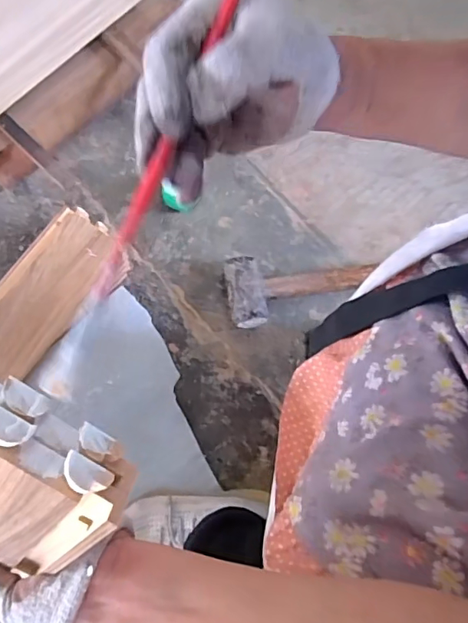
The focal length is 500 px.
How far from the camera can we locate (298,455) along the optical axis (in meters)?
0.447

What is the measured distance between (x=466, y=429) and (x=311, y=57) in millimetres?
257

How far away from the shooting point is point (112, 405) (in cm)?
74.4

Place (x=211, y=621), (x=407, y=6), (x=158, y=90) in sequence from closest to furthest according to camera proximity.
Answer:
1. (x=158, y=90)
2. (x=211, y=621)
3. (x=407, y=6)

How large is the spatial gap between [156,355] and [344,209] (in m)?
0.403

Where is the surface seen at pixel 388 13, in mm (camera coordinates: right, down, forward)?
(284, -572, 1001)

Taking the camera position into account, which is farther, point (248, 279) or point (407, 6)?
point (407, 6)

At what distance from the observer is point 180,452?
758 millimetres

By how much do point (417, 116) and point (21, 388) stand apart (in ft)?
0.942

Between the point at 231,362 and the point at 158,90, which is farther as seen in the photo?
the point at 231,362

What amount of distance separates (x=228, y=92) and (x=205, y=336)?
596mm

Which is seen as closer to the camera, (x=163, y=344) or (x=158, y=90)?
(x=158, y=90)

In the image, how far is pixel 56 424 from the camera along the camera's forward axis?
8.91 inches

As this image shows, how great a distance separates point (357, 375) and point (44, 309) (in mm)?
463

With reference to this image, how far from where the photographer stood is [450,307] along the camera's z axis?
0.406m

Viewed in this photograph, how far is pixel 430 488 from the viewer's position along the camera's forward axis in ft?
1.142

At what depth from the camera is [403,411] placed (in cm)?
38.2

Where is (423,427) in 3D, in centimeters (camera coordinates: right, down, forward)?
(12.3, 7.8, 36.7)

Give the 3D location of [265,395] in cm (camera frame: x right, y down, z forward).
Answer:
(4.0, 12.8, 79.3)

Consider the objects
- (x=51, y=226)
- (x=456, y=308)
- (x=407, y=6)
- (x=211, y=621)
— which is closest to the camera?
(x=211, y=621)

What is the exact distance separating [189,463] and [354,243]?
45.9cm

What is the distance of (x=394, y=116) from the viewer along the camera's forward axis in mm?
327

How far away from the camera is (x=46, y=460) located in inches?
8.39
